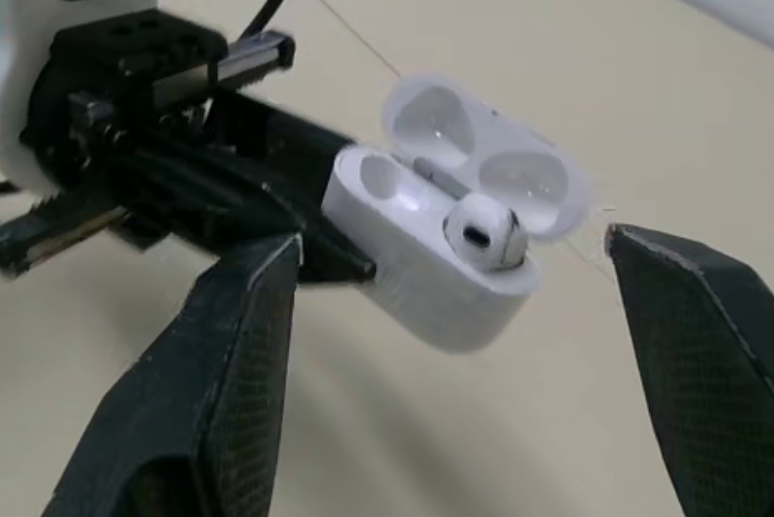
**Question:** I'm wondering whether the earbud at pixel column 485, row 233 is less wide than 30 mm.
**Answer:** yes

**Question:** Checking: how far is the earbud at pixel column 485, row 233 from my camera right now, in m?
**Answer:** approximately 0.122 m

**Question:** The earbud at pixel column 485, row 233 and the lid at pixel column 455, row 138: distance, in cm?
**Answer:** approximately 2.9 cm

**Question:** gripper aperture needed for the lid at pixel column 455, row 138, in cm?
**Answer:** approximately 1.9 cm

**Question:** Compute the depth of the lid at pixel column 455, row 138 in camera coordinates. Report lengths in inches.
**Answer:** approximately 5.7 in

